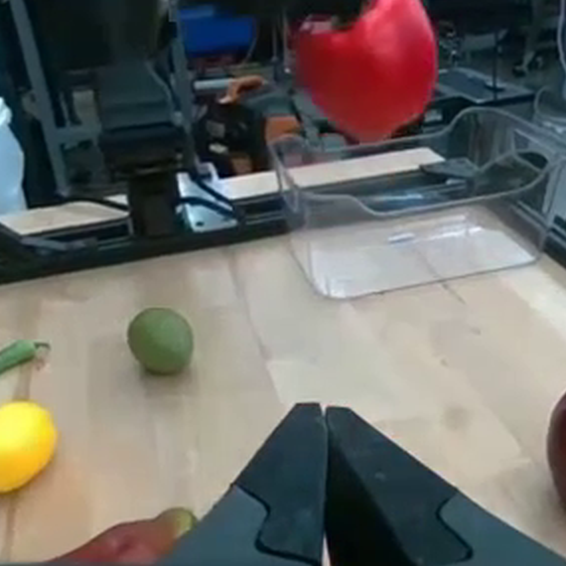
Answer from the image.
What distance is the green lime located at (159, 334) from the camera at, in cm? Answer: around 49.9 centimetres
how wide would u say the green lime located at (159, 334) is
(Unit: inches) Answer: around 2.0 inches
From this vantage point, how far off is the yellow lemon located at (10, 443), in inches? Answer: around 15.9 inches
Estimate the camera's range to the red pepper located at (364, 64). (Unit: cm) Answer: around 35.2 centimetres
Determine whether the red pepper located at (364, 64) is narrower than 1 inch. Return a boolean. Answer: false
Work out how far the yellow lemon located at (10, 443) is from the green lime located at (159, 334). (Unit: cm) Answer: around 13.9 centimetres
